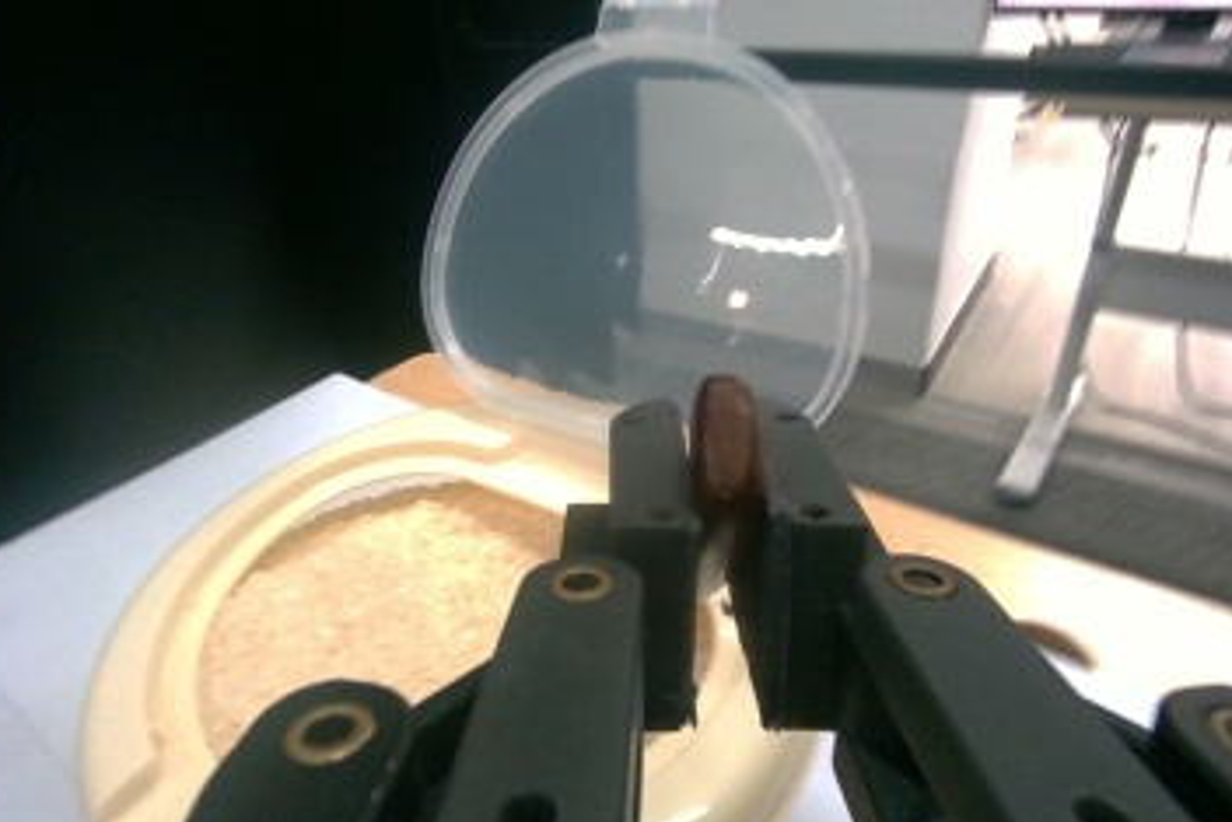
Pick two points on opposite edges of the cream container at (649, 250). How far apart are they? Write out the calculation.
Actual span ~ 24.2 cm
Edge pixels: (82, 756), (816, 123)
Span in the image = sqrt((816 - 82)**2 + (756 - 123)**2) = 969 px
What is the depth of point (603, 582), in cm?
7.1
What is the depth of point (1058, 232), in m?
2.497
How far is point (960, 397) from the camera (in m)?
1.845
